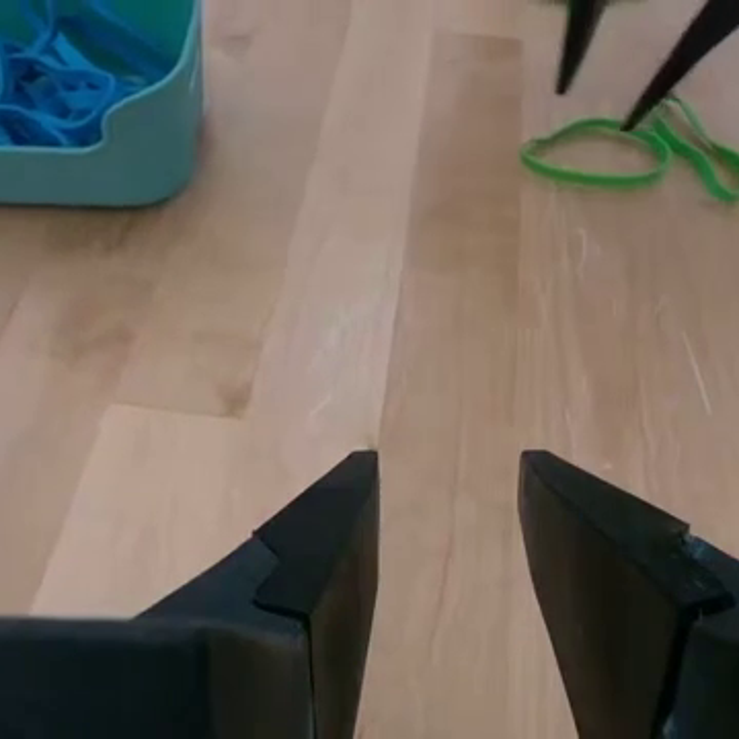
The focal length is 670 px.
Where do I need to move, side to side and up and down, to be pointing at the corner teal basket at pixel (132, 171)? (in cm)
Move 10.9 cm to the left and 4.3 cm up to align with the corner teal basket at pixel (132, 171).
Would moving the gripper 40 cm in its pointing direction leave it still before the corner teal basket at pixel (132, 171)?
Nope.
